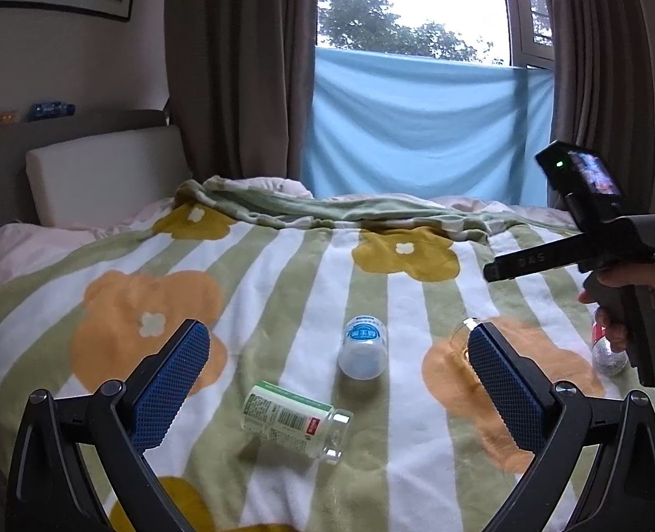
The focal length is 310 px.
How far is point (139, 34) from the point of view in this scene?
783 millimetres

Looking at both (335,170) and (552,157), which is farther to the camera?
(335,170)

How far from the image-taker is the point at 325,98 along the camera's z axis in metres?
1.12

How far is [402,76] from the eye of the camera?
103.8 cm

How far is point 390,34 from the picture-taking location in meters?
0.99

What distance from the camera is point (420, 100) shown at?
3.512ft

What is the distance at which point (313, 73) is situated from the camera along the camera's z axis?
98.8 centimetres

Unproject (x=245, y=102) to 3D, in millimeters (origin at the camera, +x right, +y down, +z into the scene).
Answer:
(-291, -560, 941)

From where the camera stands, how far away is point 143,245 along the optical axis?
1.968 feet

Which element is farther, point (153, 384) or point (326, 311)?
point (326, 311)

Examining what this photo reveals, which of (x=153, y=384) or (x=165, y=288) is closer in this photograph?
(x=153, y=384)

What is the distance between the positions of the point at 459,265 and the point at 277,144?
0.75m

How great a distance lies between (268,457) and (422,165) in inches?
46.47

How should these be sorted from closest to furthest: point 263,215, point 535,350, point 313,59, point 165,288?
point 535,350 < point 165,288 < point 263,215 < point 313,59

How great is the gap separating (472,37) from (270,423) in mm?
1462

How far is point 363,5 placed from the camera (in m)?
0.94

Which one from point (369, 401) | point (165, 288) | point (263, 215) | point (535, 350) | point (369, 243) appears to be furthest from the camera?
point (263, 215)

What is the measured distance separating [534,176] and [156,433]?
1485 millimetres

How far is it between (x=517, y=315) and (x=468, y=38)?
1173mm

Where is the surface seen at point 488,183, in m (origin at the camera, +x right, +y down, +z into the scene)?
(0.693, -0.344, 1.168)

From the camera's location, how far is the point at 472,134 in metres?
1.09

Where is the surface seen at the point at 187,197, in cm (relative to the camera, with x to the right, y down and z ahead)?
(-40.2, -18.7, 80.2)

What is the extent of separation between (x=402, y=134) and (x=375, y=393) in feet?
3.50
